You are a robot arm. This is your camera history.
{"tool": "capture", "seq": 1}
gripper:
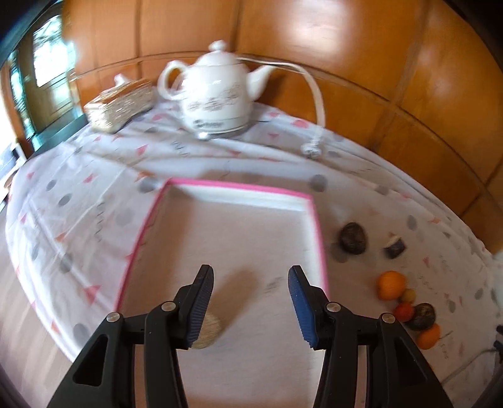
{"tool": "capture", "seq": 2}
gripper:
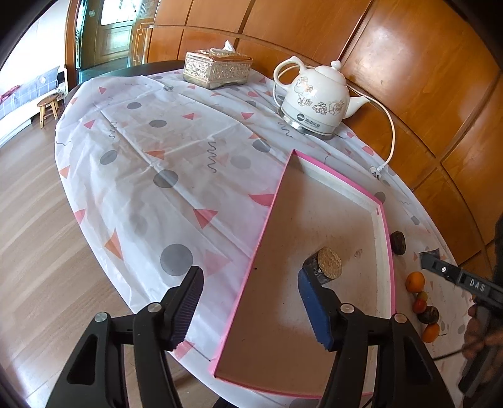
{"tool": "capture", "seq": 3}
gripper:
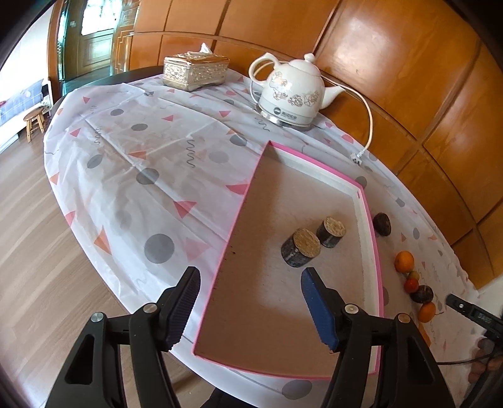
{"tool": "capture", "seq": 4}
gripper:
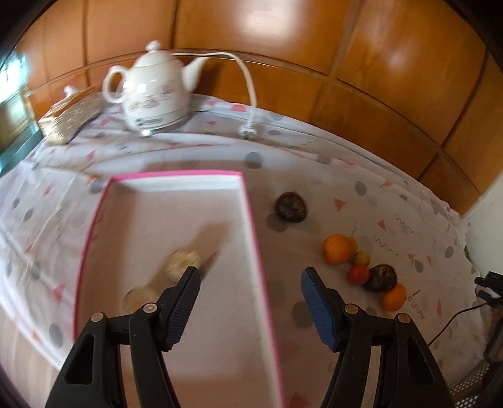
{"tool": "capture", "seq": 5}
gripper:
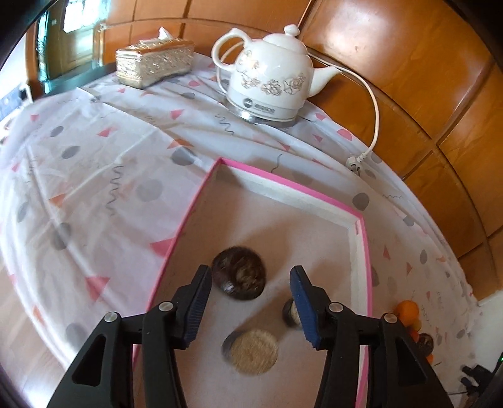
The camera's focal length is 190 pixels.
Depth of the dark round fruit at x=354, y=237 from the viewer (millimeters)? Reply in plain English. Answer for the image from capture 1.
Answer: Depth: 216 mm.
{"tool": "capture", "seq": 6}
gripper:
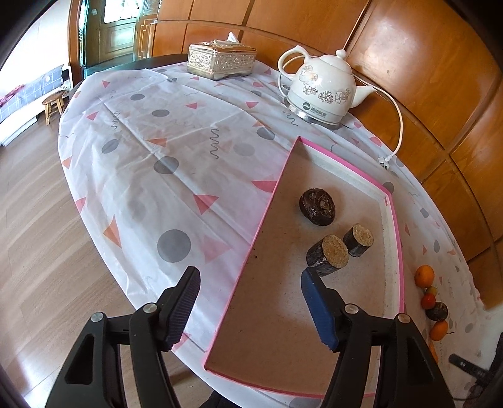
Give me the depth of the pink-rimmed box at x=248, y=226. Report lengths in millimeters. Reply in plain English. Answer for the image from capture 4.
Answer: It's about 205 mm away.
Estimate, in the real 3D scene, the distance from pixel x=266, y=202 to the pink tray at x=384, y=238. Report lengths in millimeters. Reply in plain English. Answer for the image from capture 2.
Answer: Best guess: 190 mm.
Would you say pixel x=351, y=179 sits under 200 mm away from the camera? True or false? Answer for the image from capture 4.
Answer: false
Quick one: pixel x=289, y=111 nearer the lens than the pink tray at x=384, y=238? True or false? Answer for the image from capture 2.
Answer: false
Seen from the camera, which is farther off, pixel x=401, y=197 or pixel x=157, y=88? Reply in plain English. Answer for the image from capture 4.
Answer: Pixel x=401, y=197, I'd say.
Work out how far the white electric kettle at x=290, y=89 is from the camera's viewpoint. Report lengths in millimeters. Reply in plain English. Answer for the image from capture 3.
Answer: About 341 mm.
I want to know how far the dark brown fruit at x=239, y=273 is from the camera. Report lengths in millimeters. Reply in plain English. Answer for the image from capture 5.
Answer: The depth is 138 mm.
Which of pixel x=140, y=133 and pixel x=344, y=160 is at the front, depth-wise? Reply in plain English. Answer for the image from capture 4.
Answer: Pixel x=140, y=133, I think.
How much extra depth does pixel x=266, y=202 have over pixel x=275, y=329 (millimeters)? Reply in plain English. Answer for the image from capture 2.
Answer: By about 84 mm.
